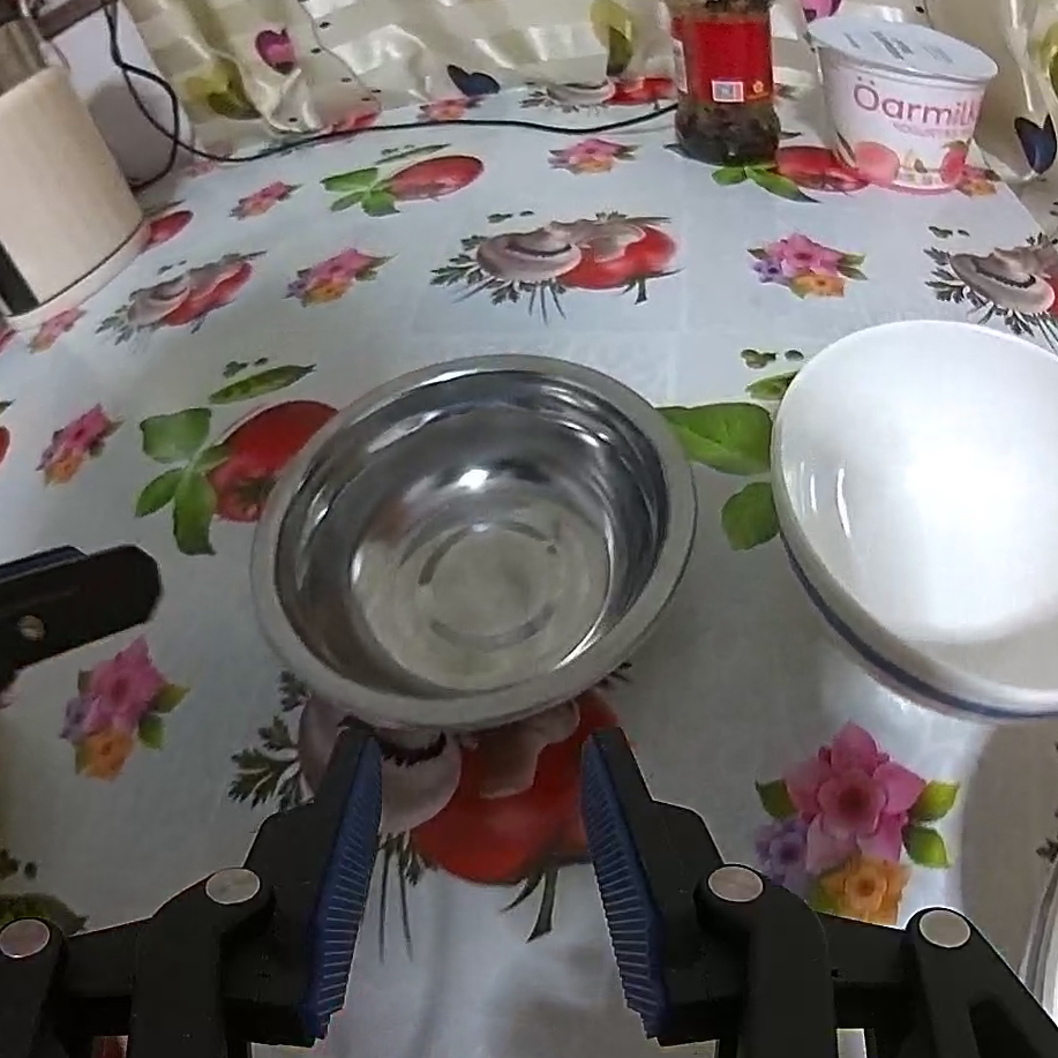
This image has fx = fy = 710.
**If you extend the line from the red-lidded jar through the white kettle beyond the white kettle, does it keep heading right or left horizontally?**
left

**When the wrist drifts left in the image from above the white kettle, is it going away from or toward the red-lidded jar?**
away from

